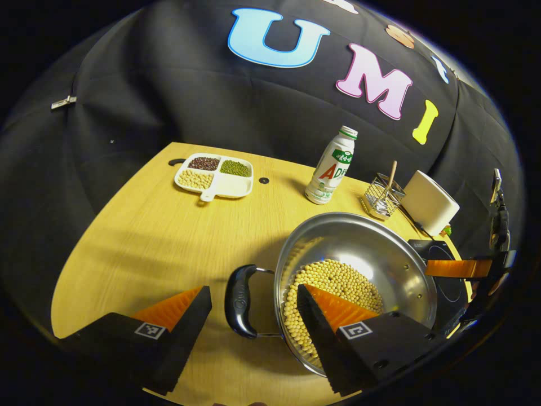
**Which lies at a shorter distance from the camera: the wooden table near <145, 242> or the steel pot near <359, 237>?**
The wooden table.

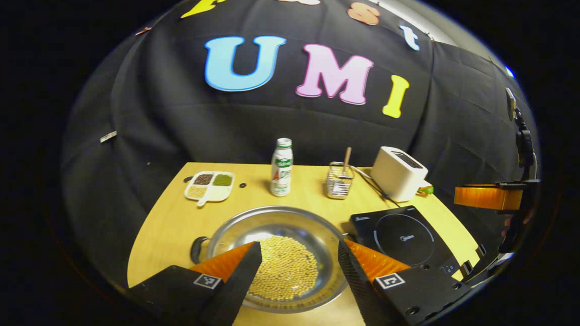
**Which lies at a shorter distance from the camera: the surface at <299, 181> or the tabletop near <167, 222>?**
The tabletop near <167, 222>.

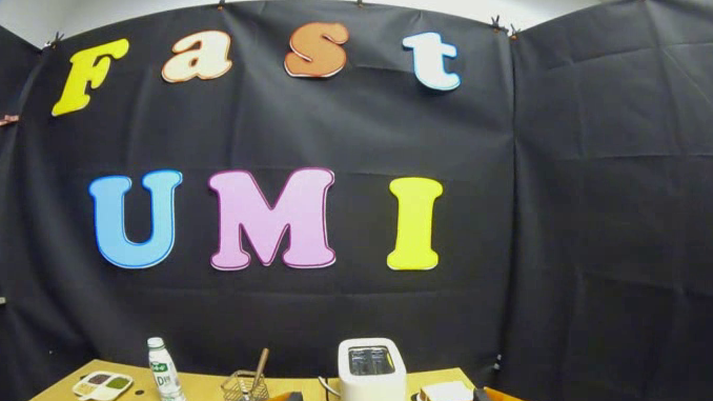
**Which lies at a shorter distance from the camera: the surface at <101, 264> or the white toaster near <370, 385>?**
The white toaster near <370, 385>.

